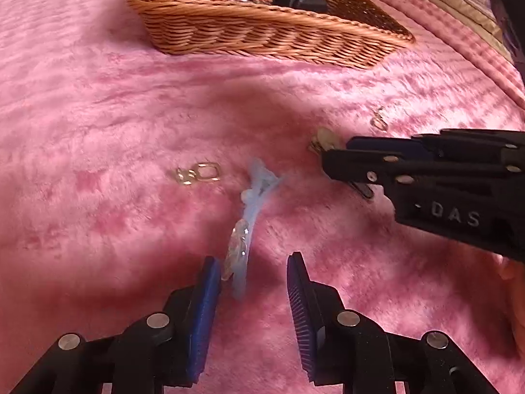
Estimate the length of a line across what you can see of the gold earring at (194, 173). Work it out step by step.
True size: about 2.6 cm
Edge pixels: (174, 176), (220, 170)
Size in pixels = sqrt((220 - 174)^2 + (176 - 170)^2) = 46 px
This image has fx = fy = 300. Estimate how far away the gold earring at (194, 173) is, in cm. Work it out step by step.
Distance from the camera = focal length * true size / size in pixels = 300 * 2.6 / 46 = 17.0 cm
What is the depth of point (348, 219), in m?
0.161
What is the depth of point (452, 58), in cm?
47.1
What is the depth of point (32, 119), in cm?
16.1
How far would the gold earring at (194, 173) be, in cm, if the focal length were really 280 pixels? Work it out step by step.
Distance from the camera = focal length * true size / size in pixels = 280 * 2.6 / 46 = 15.8 cm
